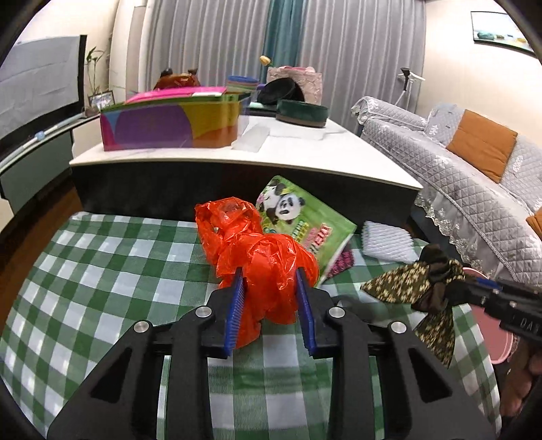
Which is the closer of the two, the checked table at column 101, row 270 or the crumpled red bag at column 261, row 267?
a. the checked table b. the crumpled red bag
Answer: b
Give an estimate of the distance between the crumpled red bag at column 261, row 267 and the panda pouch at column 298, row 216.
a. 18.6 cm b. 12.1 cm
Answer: b
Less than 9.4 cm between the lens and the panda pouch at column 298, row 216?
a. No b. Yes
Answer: a
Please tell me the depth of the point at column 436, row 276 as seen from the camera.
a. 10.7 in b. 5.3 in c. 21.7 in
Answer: b
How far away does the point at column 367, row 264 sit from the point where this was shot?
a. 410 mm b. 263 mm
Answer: b
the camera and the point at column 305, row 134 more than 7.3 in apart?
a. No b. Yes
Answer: b
